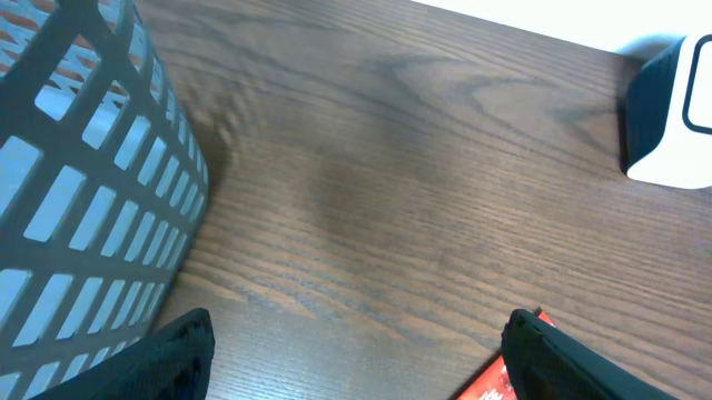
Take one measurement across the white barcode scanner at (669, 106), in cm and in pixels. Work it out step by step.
Actual size: about 12.8 cm
Endpoints: (669, 48), (669, 185)
Apparent size = 185 - 48 = 137 px
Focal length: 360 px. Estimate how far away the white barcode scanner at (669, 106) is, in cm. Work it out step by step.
Distance = focal length * actual size / apparent size = 360 * 12.8 / 137 = 33.6 cm
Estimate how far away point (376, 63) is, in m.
0.38
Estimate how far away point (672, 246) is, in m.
0.35
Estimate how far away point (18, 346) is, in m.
0.12
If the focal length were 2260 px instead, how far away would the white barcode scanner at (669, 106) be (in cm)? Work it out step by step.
Distance = focal length * actual size / apparent size = 2260 * 12.8 / 137 = 211.2 cm
